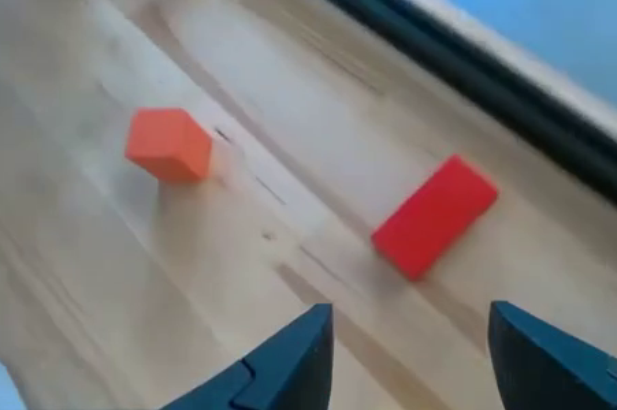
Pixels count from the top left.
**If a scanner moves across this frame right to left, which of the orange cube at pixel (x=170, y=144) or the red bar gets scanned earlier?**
The red bar

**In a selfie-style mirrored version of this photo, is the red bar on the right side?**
No

